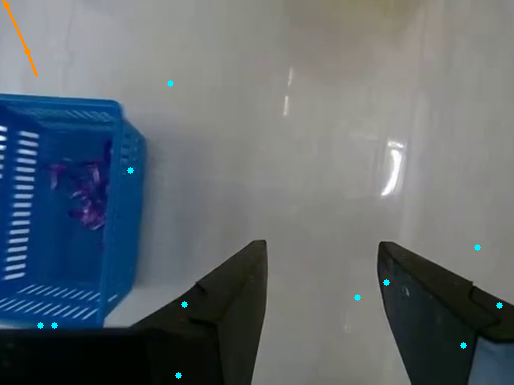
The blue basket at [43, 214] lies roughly twenty-seven centimetres from the fingertips.
